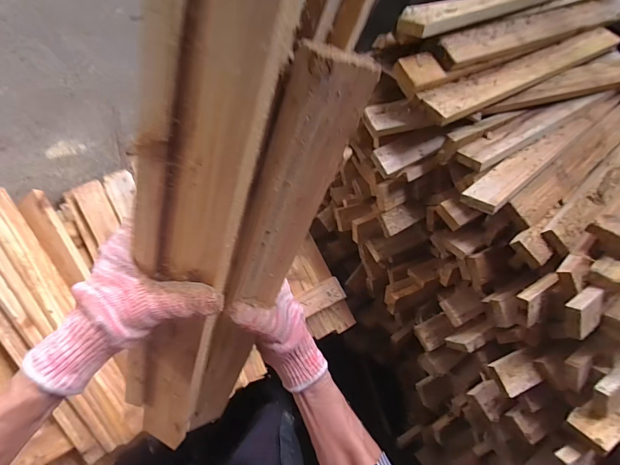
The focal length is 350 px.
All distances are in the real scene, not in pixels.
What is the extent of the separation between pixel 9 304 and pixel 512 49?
99.9 cm

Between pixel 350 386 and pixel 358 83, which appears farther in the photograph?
pixel 350 386

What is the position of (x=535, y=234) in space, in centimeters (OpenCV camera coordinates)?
(35.7, 0.4, 59.0)

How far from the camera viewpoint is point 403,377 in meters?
1.046

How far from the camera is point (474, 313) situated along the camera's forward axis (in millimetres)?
697

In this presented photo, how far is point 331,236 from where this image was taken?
1.016m

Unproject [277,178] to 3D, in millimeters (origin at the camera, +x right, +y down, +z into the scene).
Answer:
(-23, -36, 233)

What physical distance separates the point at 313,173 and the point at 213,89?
0.088 metres

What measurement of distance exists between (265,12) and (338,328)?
28.72 inches

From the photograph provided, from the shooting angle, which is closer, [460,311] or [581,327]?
[581,327]

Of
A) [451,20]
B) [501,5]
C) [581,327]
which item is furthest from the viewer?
[501,5]

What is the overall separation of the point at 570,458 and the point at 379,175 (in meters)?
0.524

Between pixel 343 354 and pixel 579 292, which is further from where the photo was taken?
pixel 343 354

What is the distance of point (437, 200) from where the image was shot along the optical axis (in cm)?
69.8

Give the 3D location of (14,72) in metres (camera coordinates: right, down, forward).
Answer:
(-1.015, -0.548, 1.129)

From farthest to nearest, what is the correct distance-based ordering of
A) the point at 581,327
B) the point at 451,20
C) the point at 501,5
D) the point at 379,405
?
the point at 379,405 > the point at 501,5 > the point at 451,20 > the point at 581,327

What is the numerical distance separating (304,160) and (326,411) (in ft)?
0.873

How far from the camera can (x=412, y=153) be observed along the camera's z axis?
0.656 metres

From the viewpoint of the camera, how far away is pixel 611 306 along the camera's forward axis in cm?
53.9

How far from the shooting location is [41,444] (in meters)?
0.570

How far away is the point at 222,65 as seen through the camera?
18.6 cm

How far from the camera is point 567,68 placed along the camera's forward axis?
71.8 centimetres

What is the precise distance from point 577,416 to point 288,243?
0.559m
